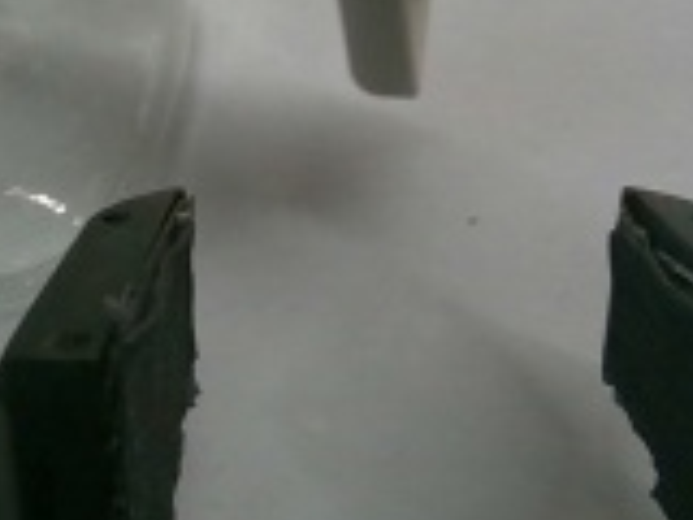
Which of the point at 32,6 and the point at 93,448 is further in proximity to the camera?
the point at 32,6

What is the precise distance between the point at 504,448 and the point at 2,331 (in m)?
0.07

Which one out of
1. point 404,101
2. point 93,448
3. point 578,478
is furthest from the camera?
point 404,101

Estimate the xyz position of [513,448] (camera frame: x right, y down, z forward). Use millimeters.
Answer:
(21, 23, 119)

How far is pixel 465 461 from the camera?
119mm

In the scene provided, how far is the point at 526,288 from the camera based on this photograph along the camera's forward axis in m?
0.13

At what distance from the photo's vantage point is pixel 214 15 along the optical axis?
0.16m

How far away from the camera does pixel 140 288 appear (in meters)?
0.08

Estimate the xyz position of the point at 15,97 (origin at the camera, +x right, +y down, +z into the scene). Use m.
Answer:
(-0.054, -0.027, 0.152)

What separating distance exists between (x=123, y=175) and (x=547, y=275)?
0.07m

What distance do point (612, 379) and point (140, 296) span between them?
0.206 ft

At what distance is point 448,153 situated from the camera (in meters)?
0.14

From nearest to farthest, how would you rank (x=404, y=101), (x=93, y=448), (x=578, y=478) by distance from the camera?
1. (x=93, y=448)
2. (x=578, y=478)
3. (x=404, y=101)

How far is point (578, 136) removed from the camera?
0.467 ft

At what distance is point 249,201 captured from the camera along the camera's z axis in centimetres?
13.9

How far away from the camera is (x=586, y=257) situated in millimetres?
132

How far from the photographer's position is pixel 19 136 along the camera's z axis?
148 millimetres

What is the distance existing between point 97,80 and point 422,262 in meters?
0.06

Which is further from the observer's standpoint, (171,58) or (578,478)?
(171,58)

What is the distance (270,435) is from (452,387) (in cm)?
2.4

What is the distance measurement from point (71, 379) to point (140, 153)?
82 mm

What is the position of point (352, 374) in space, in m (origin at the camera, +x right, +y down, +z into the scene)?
(0.001, 0.015, 0.125)

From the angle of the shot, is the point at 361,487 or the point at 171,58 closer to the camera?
the point at 361,487
